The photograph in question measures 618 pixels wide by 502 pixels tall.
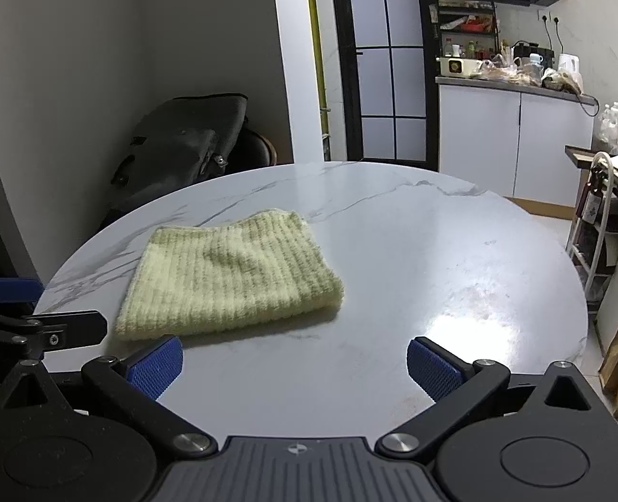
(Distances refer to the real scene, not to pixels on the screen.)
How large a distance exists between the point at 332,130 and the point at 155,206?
2.330m

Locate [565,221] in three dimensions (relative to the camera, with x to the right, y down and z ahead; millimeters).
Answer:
(1588, -185, 1768)

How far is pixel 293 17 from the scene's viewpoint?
88.1 centimetres

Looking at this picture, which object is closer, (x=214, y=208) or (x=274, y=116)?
(x=214, y=208)

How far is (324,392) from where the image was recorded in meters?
0.193

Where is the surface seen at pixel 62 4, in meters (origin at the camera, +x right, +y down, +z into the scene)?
(-0.663, -0.680, 0.608)

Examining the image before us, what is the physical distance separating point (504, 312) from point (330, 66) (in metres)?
2.557

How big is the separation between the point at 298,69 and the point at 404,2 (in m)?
1.721

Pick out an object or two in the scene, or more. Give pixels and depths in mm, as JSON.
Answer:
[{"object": "towel", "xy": [230, 276], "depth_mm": 293}]

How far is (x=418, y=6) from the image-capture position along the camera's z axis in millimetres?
1952

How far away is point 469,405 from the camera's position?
0.066 metres

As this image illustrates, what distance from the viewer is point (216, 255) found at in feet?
1.046

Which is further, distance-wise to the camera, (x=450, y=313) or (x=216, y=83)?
(x=216, y=83)

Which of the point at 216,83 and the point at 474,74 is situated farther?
the point at 474,74

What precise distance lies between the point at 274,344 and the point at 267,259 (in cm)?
9.5

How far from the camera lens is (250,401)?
0.190m

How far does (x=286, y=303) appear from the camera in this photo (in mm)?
250

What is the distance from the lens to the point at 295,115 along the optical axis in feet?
3.213
